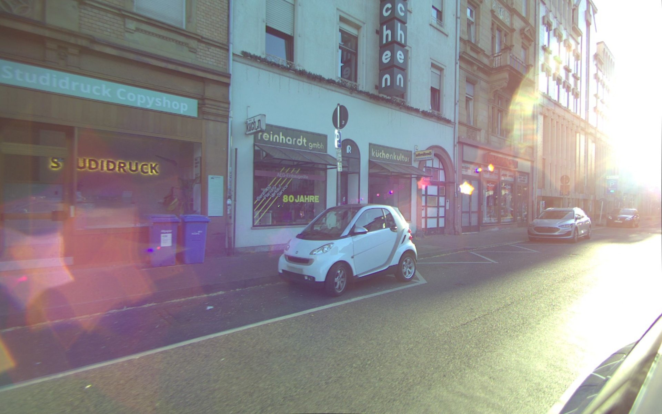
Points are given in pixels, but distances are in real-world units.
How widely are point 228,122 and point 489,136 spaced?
50.4 feet

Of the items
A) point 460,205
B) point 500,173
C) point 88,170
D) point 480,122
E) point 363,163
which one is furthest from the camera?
point 500,173

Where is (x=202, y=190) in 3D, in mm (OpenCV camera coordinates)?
(-3085, -290, 8483)

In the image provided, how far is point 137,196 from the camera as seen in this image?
10609 mm

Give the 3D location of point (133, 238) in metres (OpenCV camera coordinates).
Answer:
(-4.24, 0.75, 7.51)

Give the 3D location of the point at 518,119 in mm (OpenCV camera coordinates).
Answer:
(12143, -5106, 21625)

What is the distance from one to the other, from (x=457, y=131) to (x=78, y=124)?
14.9 metres

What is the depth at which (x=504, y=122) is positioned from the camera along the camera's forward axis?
67.1ft

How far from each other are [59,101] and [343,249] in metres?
6.14

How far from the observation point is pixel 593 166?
34.0m

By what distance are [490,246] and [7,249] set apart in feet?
45.3

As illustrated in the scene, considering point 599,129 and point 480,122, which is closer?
point 480,122

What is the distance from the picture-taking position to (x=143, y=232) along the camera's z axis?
764 cm

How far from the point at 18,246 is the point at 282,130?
6866mm

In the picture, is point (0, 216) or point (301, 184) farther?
point (301, 184)

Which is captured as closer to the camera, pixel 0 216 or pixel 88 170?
pixel 0 216

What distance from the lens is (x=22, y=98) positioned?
6.31 m

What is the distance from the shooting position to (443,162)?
53.5 feet

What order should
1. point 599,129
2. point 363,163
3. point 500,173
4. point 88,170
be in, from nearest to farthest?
point 88,170 < point 363,163 < point 500,173 < point 599,129

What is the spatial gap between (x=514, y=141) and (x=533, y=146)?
11.3ft

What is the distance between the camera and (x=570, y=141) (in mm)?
29142

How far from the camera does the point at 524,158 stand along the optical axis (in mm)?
21878

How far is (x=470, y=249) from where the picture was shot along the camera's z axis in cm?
1178
